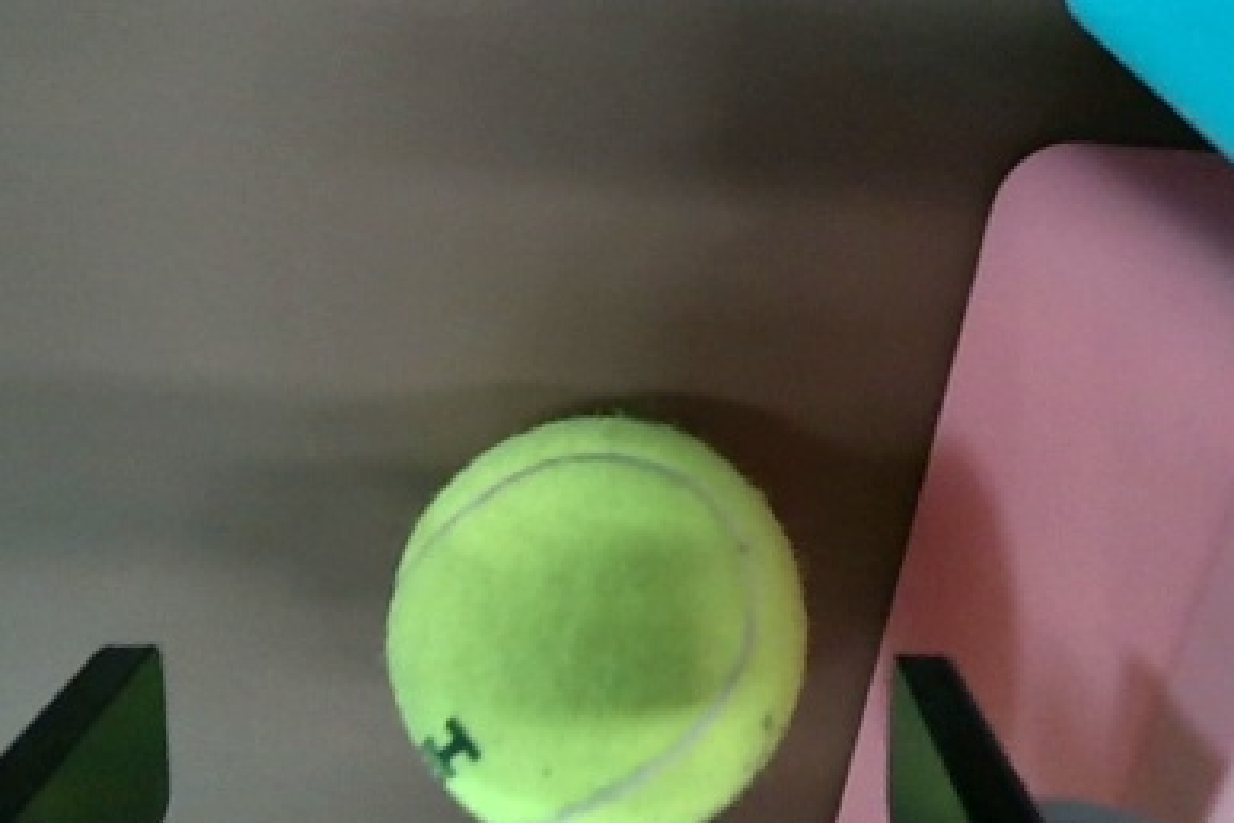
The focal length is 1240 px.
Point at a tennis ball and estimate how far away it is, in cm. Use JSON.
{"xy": [594, 626], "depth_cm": 17.5}
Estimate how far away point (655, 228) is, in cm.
20.7
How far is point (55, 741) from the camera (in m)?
0.125
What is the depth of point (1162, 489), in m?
0.146
